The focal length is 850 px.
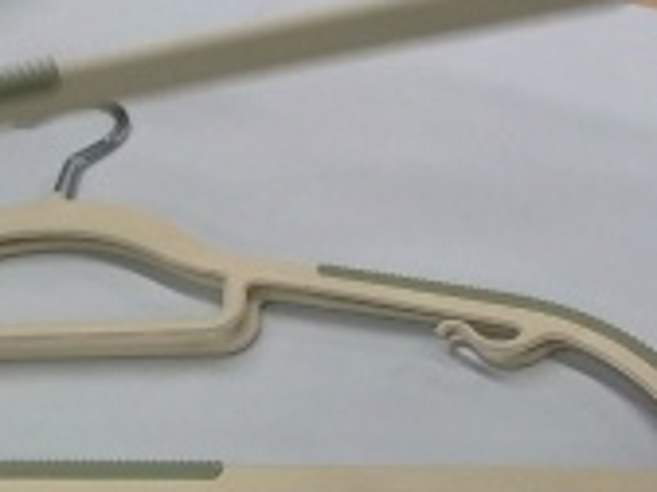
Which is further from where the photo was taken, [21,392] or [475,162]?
[475,162]

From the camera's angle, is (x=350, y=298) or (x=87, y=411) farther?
(x=350, y=298)

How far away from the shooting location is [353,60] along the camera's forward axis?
0.397 meters

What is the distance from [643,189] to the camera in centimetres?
32.1

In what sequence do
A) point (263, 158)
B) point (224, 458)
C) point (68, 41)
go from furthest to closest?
1. point (68, 41)
2. point (263, 158)
3. point (224, 458)

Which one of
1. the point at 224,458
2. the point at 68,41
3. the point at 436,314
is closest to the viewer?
the point at 224,458

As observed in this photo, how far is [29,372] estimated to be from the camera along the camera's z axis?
268 mm

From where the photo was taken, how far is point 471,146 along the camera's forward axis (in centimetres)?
34.5

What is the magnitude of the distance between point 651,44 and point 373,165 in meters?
0.153

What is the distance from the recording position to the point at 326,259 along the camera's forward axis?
30.0cm

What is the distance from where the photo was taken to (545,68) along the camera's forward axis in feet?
1.260

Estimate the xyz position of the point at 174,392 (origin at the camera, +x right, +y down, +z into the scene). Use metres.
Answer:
(-0.047, 0.044, 0.260)

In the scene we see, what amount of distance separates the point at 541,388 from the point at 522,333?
0.019 metres

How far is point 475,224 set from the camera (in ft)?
1.019

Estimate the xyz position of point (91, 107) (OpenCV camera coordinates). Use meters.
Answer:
(-0.104, -0.061, 0.362)

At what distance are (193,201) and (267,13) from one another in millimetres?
154

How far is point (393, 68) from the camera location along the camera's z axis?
1.283ft

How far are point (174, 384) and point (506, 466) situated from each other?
0.099m

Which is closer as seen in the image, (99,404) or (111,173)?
(99,404)

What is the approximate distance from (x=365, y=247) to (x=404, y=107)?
9.0 centimetres

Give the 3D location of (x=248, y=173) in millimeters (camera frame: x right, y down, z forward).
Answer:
(-32, -29, 338)

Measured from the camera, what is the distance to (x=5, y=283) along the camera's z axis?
29.5cm
